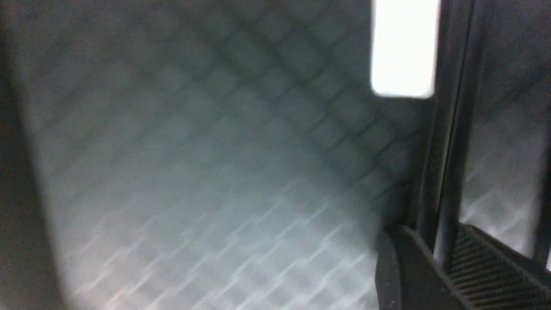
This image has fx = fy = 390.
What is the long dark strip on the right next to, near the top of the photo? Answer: It is next to a bright white patch with rounded corners.
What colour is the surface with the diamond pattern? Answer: The patterned surface is grey.
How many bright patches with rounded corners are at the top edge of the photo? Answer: Just one.
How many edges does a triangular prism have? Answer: A triangular prism has nine edges.
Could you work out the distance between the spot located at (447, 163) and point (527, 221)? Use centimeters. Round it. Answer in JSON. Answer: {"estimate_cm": 3}
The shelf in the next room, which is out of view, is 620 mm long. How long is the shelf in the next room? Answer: The shelf in the next room is 620 mm long.
